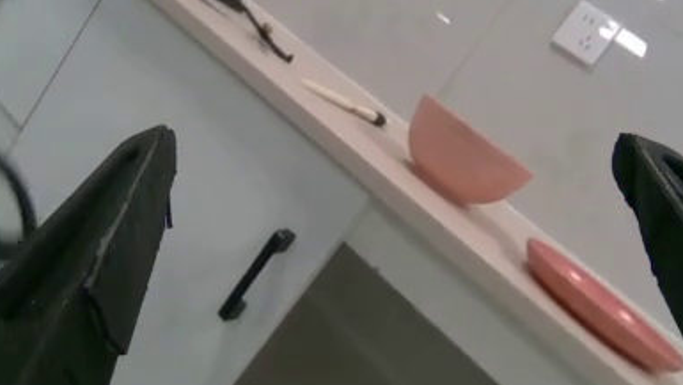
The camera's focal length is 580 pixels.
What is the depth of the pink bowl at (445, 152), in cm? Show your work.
Physical size: about 12.3 cm
Opposite edges: (409, 125), (506, 197)
Apparent size = sqrt((506 - 409)^2 + (197 - 125)^2) = 121 px
Distance = focal length * physical size / apparent size = 580 * 12.3 / 121 = 59.0 cm
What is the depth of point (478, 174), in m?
0.557
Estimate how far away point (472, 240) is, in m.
0.474
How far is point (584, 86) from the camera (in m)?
0.974
